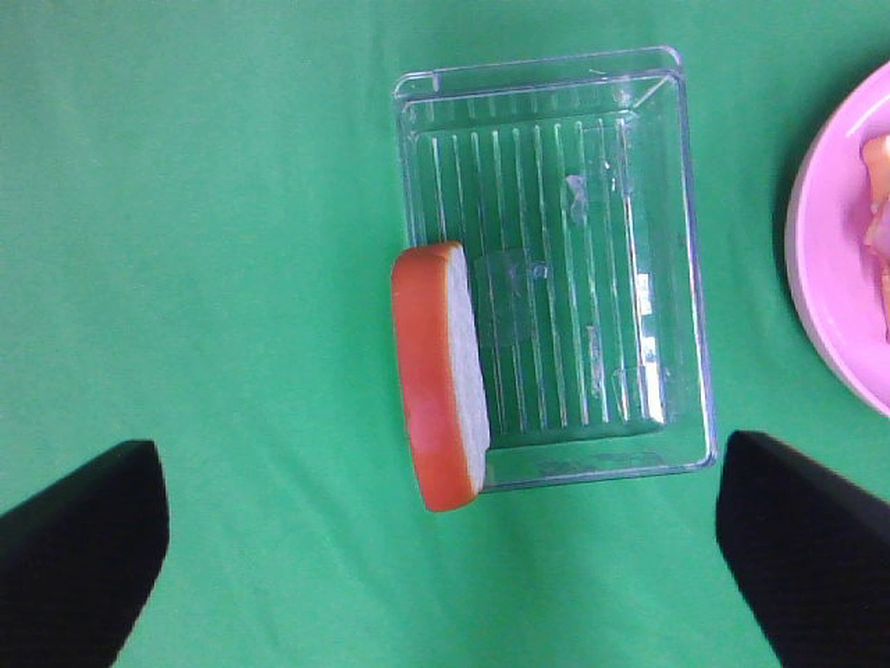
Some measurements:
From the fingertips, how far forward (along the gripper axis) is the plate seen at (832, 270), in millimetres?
237 millimetres
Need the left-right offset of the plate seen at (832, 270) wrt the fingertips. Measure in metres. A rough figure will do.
right: 0.21 metres
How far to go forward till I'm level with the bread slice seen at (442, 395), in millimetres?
110 millimetres
